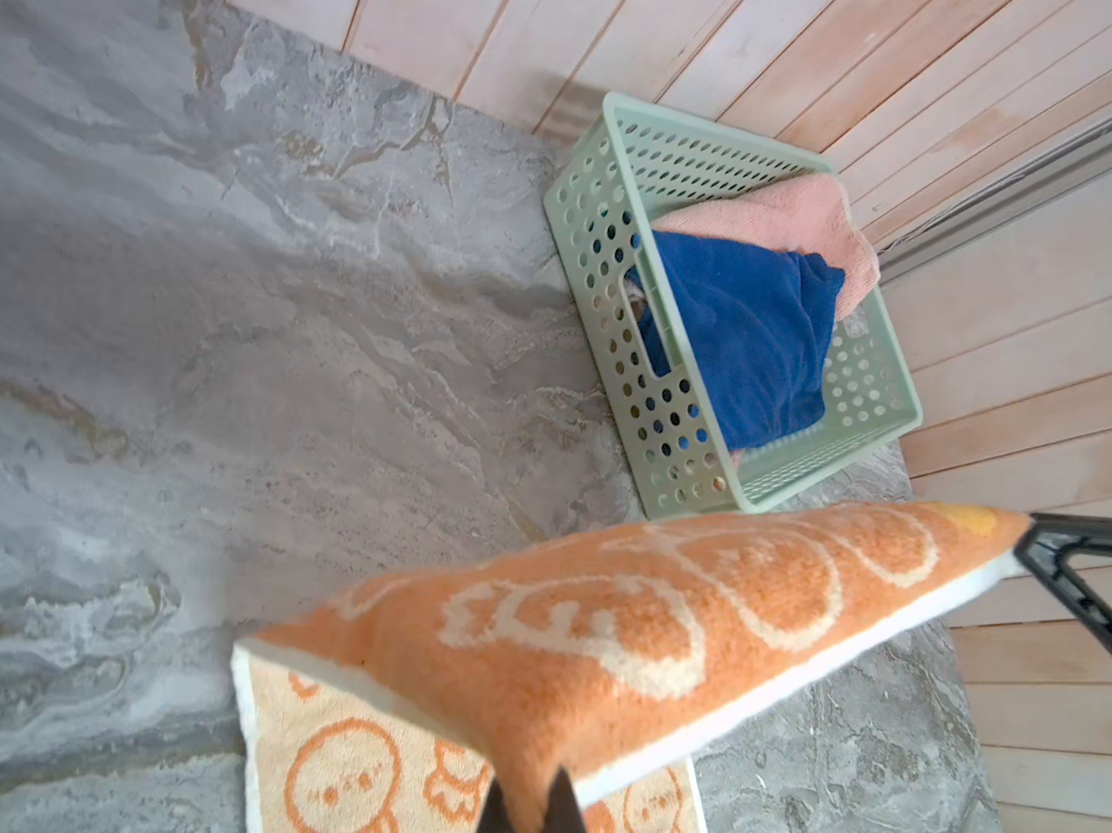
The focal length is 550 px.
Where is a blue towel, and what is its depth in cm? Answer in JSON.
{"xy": [755, 299], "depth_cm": 45.9}
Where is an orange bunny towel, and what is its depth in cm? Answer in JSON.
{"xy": [586, 652], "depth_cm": 10.7}
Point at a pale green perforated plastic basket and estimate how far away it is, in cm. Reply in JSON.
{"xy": [657, 160], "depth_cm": 40.5}
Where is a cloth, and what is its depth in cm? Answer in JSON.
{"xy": [793, 218], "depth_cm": 48.4}
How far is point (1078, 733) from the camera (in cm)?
62.1
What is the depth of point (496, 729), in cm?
9.2
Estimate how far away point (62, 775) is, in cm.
19.0
